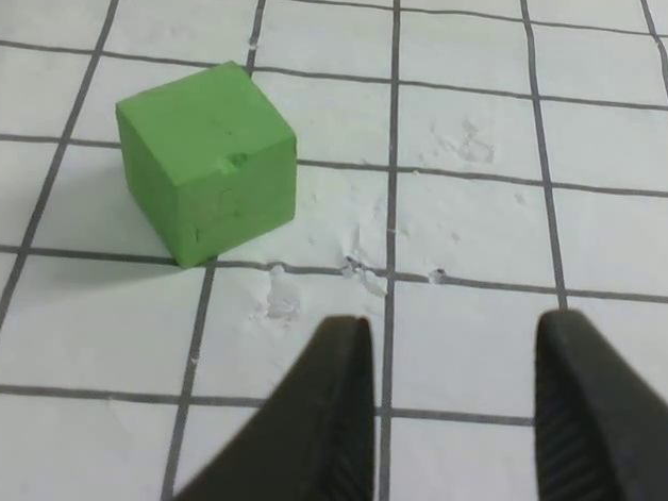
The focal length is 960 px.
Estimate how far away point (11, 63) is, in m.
0.30
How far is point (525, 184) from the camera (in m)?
0.29
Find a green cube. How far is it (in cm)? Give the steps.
Location: (206, 162)
Opposite edges: (173, 81), (249, 241)
Size in the image = √((249 − 173)² + (241 − 81)²) = 177 px
Actual size ≈ 4.7 cm
Distance from the camera = focal length × actual size / size in the image = 960 × 4.7 / 177 = 25.5 cm
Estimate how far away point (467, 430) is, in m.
0.23
